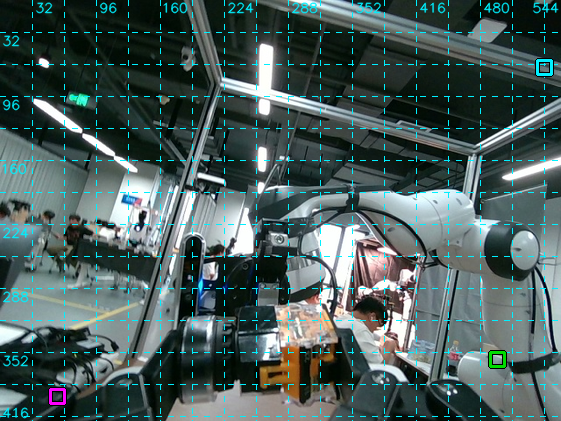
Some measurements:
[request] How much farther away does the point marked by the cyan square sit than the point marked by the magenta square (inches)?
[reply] The point marked by the cyan square sits 37.4 inches further back.
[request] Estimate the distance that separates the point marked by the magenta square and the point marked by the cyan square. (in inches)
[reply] Looks like 54.9 inches.
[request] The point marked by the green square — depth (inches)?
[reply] Approximately 29.8 inches.
